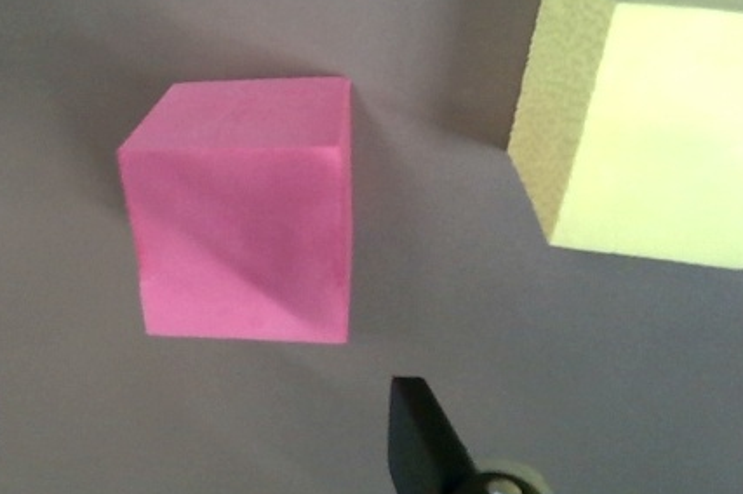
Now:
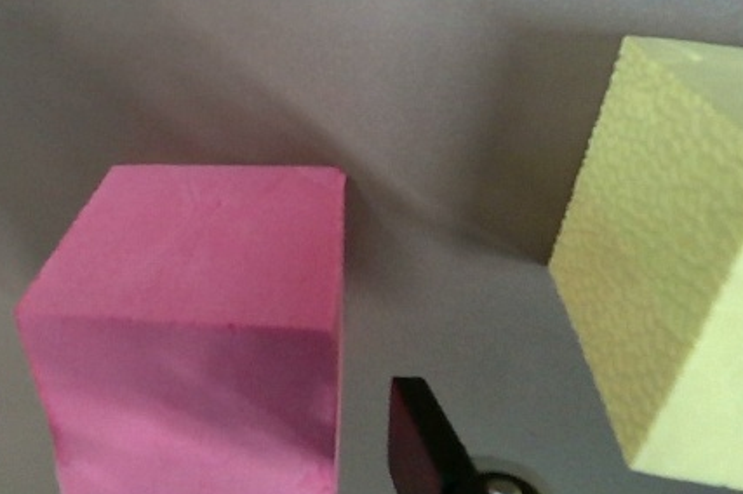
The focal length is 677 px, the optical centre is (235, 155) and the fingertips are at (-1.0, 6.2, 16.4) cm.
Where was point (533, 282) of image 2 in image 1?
[496, 163]
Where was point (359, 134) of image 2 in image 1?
[358, 50]
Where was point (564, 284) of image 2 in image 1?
[516, 155]
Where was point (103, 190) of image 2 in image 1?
[169, 95]
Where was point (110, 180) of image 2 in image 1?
[173, 90]
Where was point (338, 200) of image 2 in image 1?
[345, 92]
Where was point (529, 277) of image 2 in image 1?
[494, 160]
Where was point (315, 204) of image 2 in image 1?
[327, 93]
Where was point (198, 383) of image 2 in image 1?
[246, 201]
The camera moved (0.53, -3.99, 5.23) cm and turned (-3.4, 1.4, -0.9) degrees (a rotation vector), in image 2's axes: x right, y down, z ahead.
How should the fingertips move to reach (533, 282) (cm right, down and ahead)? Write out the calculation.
In image 1: (496, 163)
Lens distortion: small
Corrected for the turn = (496, 163) rotated by (3.4, -1.4, 0.9) degrees = (478, 127)
Disparity in y = 127 - 282 = -155 px
Pixels from centre = 127 - 155 = -28 px
Depth = (focal length * move down - pixels from centre * move ahead) / disparity = (677 * (-3.99) - (-28) * 5.23) / (-155) = (-2701.23 - (-146.44)) / (-155) = -2554.79 / (-155) = 16.5 cm
Right of the camera = (x - centre x) * depth / focal length = (533 - 235) * 16.5 / 677 = 7.3 cm
Down from the camera = (y - centre y) * depth / focal length = (282 - 155) * 16.5 / 677 = 3.1 cm
Offset = (right, down, depth) - fingertips = (7.3, 3.1, 16.5) - (-1.0, 6.2, 16.4) = (8.3, -3.1, 0.1) cm
Between the fingers? no
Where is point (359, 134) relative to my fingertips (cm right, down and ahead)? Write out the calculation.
In image 1: (358, 50)
Lens distortion: small
Corrected for the turn = (358, 50) rotated by (3.4, -1.4, 0.9) degrees = (344, 11)
Disparity in y = 11 - 134 = -123 px
Pixels from centre = 11 - 155 = -144 px
Depth = (focal length * move down - pixels from centre * move ahead) / disparity = (677 * (-3.99) - (-144) * 5.23) / (-123) = (-2701.23 - (-753.12)) / (-123) = -1948.11 / (-123) = 15.8 cm
Right of the camera = (x - centre x) * depth / focal length = (359 - 235) * 15.8 / 677 = 2.9 cm
Down from the camera = (y - centre y) * depth / focal length = (134 - 155) * 15.8 / 677 = -0.5 cm
Offset = (right, down, depth) - fingertips = (2.9, -0.5, 15.8) - (-1.0, 6.2, 16.4) = (3.9, -6.7, -0.6) cm
Between the fingers? no
